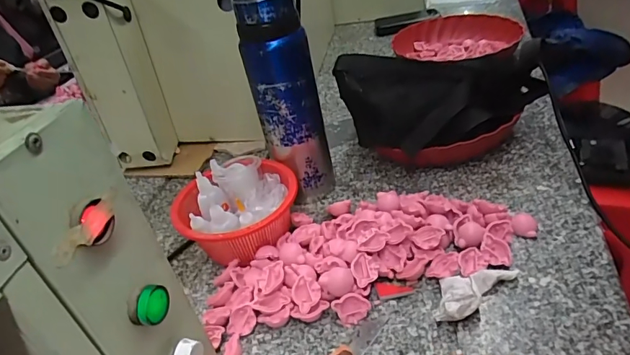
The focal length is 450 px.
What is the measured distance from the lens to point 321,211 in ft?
1.953

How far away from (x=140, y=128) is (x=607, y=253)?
2.083 ft

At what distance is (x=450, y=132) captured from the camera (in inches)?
22.48

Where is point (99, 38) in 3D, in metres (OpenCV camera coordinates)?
(-0.295, -0.190, 0.618)

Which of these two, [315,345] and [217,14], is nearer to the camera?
[315,345]

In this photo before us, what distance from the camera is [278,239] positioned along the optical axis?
0.531m

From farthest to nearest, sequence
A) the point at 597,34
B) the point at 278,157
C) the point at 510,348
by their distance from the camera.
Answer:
the point at 597,34 → the point at 278,157 → the point at 510,348

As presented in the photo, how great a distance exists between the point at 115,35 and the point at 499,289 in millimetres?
572

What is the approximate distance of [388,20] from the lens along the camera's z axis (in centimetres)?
112.6

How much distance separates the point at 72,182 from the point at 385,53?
883 millimetres

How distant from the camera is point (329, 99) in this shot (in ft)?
2.875

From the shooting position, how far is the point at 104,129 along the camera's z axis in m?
0.705

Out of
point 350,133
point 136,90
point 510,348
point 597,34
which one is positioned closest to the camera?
point 510,348

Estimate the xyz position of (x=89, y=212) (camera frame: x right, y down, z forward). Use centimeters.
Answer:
(-13.6, 2.1, 27.3)

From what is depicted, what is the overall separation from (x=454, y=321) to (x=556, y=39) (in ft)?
3.767

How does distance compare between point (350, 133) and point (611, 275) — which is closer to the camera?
point (611, 275)

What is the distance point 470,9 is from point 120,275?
3.725ft

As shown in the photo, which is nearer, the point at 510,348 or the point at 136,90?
the point at 510,348

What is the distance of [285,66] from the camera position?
1.688 ft

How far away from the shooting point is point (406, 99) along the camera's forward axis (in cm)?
59.4

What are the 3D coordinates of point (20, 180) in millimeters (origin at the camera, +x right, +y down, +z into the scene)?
(-153, 2, 234)

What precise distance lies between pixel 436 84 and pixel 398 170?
5.04 inches

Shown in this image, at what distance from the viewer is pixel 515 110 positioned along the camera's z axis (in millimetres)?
608
